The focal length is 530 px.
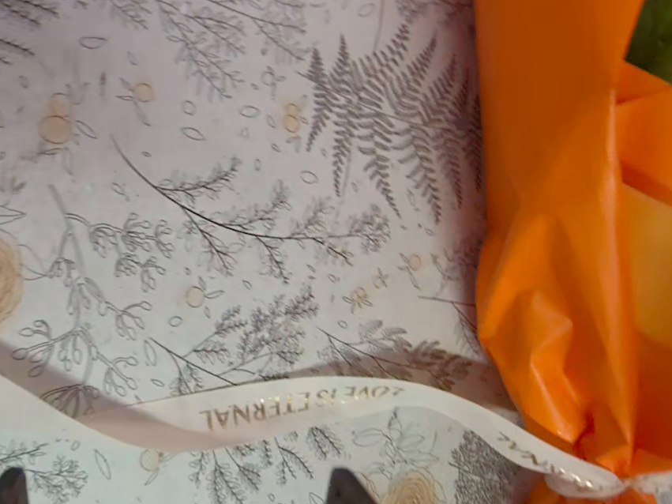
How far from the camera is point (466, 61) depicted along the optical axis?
0.34 m

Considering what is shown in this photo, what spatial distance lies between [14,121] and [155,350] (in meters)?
0.11

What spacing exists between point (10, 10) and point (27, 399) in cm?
14.7

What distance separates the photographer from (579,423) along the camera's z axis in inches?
13.52

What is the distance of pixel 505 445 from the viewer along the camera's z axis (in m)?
0.33

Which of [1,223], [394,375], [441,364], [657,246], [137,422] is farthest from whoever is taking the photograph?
[441,364]

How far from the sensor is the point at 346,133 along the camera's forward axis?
0.29 m

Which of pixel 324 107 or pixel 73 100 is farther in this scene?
pixel 324 107

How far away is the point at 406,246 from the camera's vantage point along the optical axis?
318mm

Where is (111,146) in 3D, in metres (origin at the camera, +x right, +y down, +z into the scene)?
(-0.095, -0.041, 0.208)

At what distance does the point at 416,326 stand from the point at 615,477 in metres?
0.12

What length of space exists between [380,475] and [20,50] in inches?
10.71

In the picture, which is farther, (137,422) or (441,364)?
(441,364)

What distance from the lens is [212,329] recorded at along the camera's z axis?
0.25 metres

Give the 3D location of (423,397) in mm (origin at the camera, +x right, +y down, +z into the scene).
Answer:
(40, 70, 311)

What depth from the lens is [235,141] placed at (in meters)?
0.25

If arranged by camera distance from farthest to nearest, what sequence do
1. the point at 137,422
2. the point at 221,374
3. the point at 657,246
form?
1. the point at 657,246
2. the point at 221,374
3. the point at 137,422

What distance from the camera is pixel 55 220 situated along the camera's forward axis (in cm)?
19.5

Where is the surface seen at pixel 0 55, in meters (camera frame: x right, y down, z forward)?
(-0.130, -0.071, 0.176)

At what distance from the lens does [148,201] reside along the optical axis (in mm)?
221

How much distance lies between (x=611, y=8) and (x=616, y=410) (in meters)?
0.18

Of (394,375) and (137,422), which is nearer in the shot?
(137,422)

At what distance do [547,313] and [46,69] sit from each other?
10.54 inches
